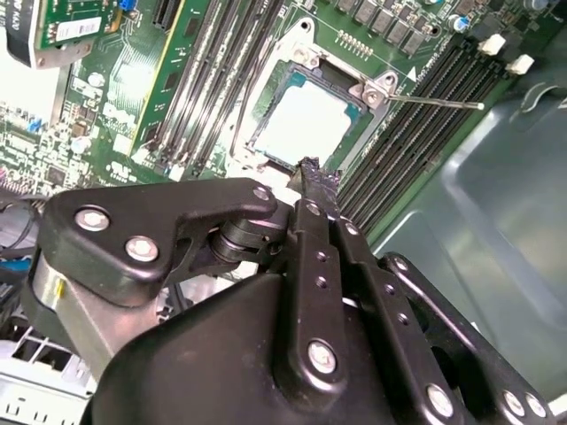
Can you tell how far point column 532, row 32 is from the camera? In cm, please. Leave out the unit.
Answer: 18.6
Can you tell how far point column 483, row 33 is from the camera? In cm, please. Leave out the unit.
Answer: 17.0
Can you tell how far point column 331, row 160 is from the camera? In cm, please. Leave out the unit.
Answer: 22.7
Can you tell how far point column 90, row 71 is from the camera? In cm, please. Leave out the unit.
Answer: 20.1
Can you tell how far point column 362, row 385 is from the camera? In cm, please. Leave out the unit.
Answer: 6.9
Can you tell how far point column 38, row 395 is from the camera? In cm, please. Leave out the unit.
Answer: 23.7
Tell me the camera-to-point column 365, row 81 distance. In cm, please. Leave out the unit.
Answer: 19.7
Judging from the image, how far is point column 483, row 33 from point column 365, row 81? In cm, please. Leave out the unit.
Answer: 6.0
